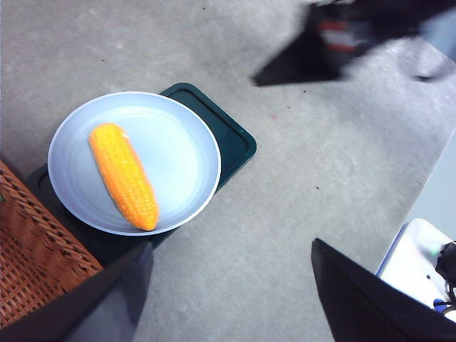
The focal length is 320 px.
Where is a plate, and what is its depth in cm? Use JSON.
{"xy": [174, 145], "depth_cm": 45.6}
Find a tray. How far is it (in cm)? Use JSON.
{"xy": [236, 144], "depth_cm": 48.5}
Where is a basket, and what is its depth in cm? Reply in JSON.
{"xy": [45, 261], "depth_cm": 32.7}
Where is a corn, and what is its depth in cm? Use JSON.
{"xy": [121, 169], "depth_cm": 37.8}
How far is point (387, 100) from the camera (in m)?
0.62
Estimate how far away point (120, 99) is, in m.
0.45
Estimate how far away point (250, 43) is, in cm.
61.0
